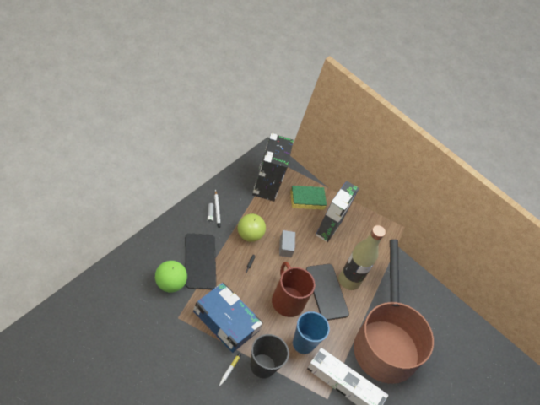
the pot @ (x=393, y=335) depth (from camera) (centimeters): 200
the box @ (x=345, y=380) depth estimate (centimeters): 187
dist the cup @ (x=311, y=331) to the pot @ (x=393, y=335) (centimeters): 22
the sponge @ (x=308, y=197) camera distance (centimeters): 217
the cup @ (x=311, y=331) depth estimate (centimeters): 194
